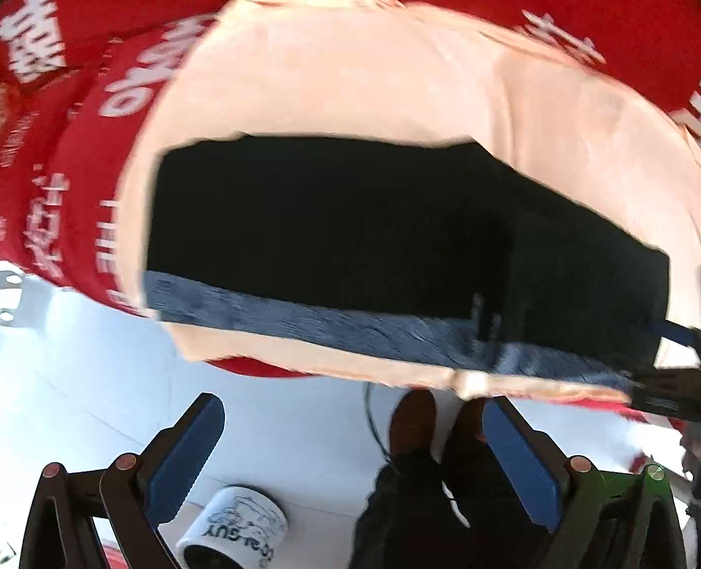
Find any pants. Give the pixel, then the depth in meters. [374, 236], 0.224 meters
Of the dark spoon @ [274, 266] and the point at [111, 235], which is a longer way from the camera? I can't see the dark spoon here.
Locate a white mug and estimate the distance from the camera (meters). [233, 542], 0.436 meters
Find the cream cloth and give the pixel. [349, 80]
